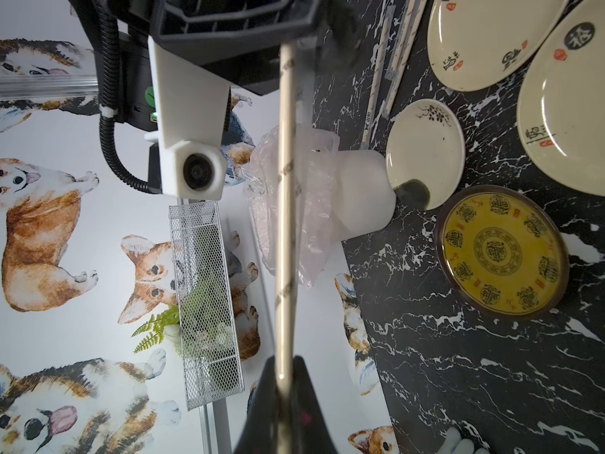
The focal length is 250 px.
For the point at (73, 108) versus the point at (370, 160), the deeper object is the point at (73, 108).
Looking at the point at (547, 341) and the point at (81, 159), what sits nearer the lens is the point at (547, 341).
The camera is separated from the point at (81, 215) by 0.621m.
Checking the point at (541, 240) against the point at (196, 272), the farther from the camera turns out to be the point at (196, 272).
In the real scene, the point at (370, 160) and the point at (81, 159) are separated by 0.754m, point to point.
